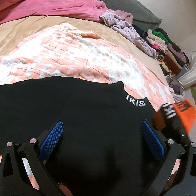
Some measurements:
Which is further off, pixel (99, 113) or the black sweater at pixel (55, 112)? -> Farther: pixel (99, 113)
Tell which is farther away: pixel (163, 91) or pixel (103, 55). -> It would be pixel (163, 91).
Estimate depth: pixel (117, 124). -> Its depth is about 20.6 centimetres.
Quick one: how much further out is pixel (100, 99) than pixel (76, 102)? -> by 3.1 centimetres
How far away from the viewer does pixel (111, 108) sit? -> Around 21.9 centimetres.
